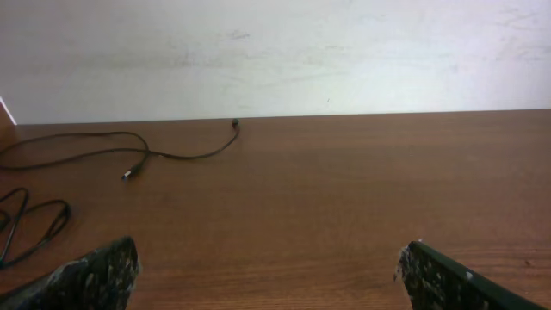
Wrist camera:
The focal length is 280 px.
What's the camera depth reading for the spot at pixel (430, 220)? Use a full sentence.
Judging by eye, the spot at pixel (430, 220) is 13.5 inches from the camera.
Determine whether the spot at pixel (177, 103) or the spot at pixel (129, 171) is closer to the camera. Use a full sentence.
Of the spot at pixel (177, 103) and the spot at pixel (129, 171), the lower depth value goes to the spot at pixel (129, 171).
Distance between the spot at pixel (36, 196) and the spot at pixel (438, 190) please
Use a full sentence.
The vector from the spot at pixel (36, 196) to the spot at pixel (438, 190) has a length of 22.5 inches.
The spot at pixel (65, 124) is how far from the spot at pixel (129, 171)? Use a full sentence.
The distance separating the spot at pixel (129, 171) and the spot at pixel (65, 124) is roughly 12.1 inches.
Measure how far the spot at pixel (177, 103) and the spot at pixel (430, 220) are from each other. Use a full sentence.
A string stretched from the spot at pixel (177, 103) to the spot at pixel (430, 220) would measure 20.5 inches.
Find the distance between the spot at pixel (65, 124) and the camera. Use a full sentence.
Relative to the camera, the spot at pixel (65, 124) sits at a depth of 24.1 inches.
